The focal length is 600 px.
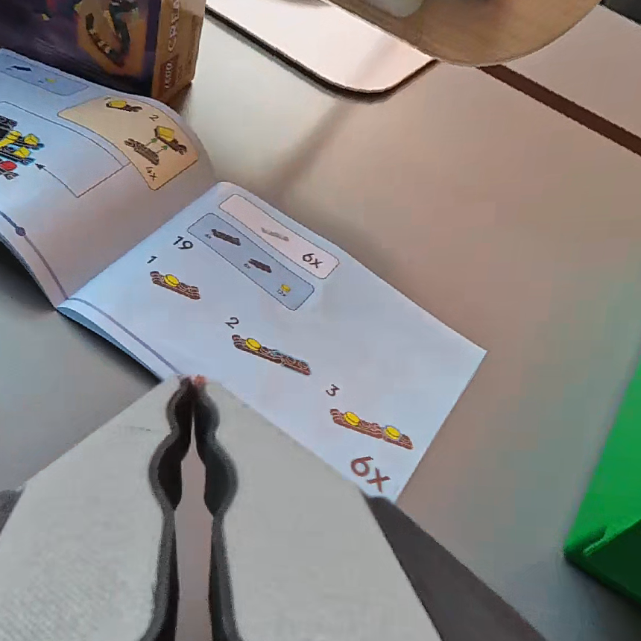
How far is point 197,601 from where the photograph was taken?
6.07 inches

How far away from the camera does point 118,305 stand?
0.681ft

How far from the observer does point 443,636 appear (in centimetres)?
7.2

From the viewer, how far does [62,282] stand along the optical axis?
207mm

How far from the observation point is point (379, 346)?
24.3 centimetres

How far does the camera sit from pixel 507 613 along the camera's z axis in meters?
0.077

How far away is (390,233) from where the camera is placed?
29.4 cm
